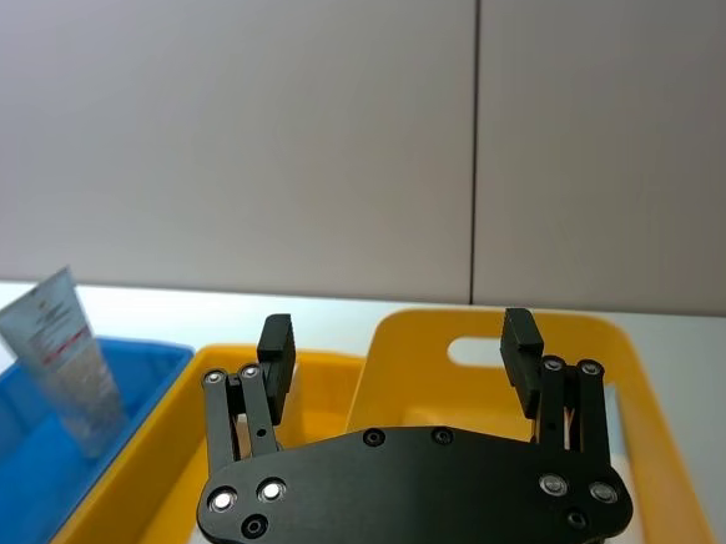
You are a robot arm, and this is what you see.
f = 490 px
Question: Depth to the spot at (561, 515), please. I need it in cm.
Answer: 9.8

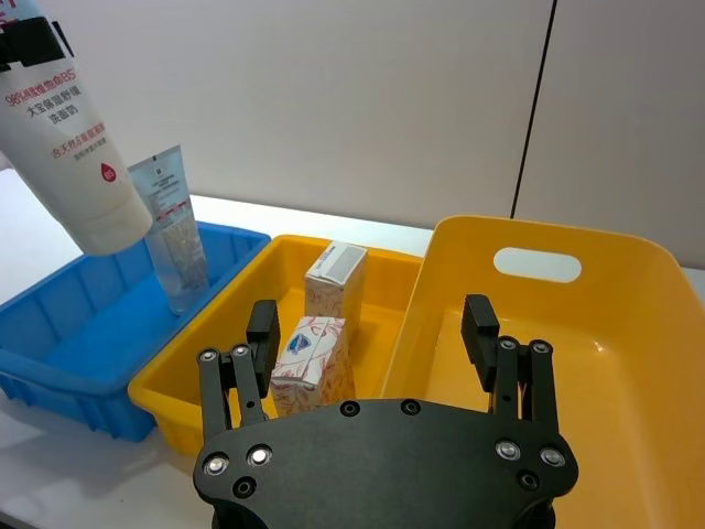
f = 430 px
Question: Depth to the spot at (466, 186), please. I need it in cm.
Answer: 56.0

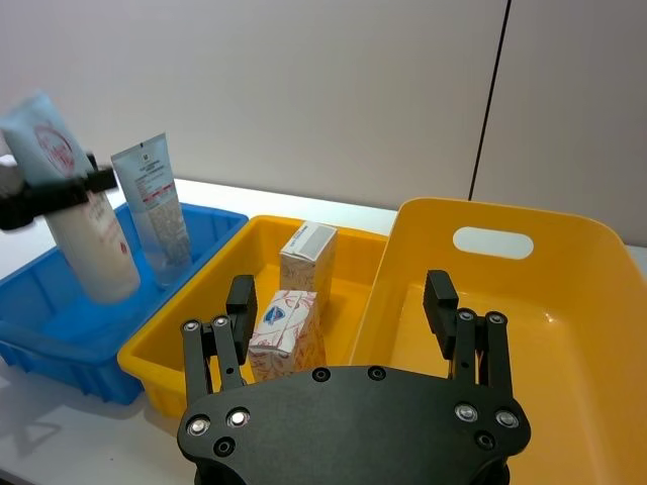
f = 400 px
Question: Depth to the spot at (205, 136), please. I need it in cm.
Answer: 65.3

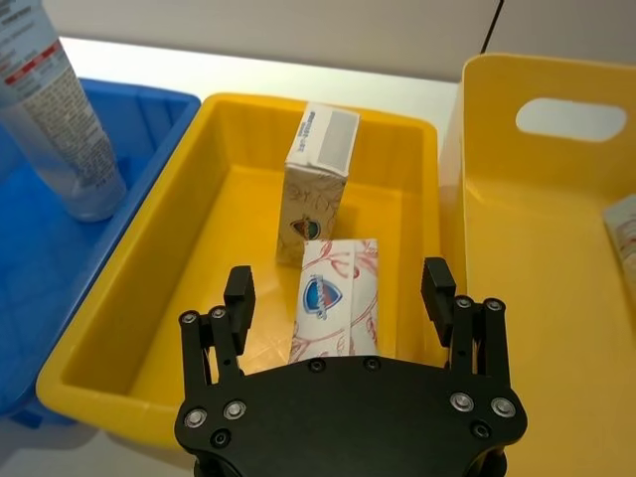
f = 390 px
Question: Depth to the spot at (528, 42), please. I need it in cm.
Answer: 40.7

